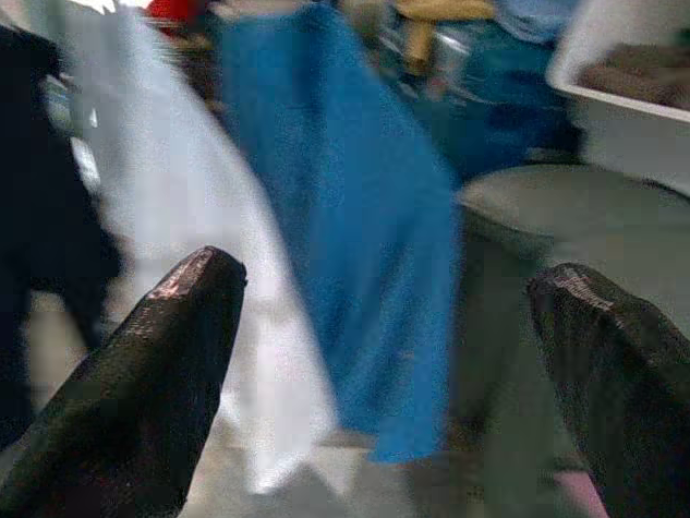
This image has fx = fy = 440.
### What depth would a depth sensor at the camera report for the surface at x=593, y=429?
0.079 metres

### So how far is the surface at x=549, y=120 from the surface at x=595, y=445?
0.903 metres

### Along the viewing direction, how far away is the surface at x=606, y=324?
0.074 metres

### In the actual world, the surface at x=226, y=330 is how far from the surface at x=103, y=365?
0.032 metres

